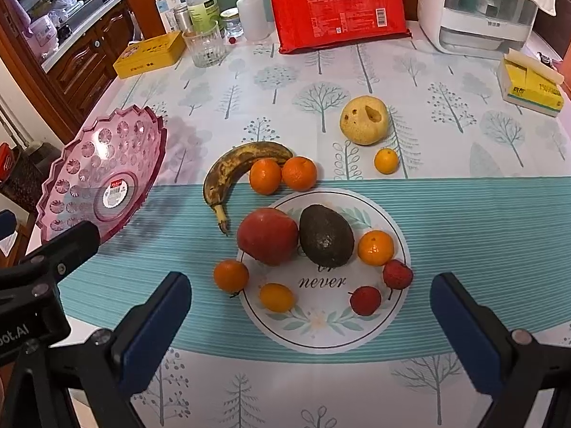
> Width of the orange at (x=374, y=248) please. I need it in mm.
40
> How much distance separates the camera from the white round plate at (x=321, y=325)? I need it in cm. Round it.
29
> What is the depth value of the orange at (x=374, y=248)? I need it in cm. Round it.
30
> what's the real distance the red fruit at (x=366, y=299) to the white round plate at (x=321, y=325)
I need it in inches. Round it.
2
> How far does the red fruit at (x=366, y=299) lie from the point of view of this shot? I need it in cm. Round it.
27
